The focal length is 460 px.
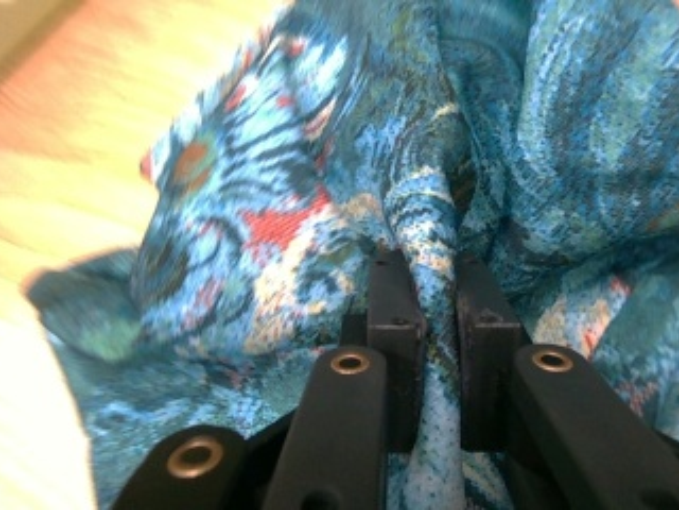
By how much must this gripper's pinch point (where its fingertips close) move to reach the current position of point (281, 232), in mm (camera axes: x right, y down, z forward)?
(-33, -12, 1)

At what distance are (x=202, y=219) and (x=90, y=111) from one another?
8.0cm

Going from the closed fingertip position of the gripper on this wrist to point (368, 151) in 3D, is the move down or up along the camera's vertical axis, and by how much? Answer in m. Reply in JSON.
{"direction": "up", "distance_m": 0.031}

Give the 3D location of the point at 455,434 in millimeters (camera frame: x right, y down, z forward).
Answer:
(19, 30, 75)

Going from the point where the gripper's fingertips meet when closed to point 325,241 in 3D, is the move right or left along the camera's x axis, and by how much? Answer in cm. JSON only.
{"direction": "left", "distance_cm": 2.2}

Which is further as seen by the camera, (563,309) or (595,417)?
(563,309)

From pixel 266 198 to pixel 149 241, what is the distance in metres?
0.037

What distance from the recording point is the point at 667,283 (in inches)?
3.59

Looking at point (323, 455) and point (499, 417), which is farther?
point (499, 417)

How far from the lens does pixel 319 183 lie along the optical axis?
118 millimetres

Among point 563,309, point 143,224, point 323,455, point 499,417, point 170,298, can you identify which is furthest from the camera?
point 143,224

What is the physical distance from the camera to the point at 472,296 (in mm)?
81

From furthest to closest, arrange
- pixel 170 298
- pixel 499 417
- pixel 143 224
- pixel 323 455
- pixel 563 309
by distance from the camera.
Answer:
pixel 143 224 → pixel 170 298 → pixel 563 309 → pixel 499 417 → pixel 323 455

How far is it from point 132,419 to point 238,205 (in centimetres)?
5.5

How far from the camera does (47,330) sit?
13.9 cm

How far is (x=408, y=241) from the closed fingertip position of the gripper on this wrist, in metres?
0.024

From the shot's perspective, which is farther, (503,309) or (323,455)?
(503,309)

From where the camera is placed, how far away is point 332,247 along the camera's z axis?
0.105 meters

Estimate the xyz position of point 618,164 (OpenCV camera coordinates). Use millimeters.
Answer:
(57, -18, 88)

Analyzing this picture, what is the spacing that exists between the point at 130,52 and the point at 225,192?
0.091 metres

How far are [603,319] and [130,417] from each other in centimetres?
10.4

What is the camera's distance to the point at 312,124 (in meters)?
0.127

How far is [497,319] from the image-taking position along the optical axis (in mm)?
73

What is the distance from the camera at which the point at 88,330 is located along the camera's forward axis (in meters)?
0.123

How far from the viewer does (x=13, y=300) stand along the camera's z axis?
14.8 cm

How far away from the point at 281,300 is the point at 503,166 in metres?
0.058

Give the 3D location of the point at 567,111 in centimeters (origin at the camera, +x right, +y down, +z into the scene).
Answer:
(4.7, -3.0, 9.1)
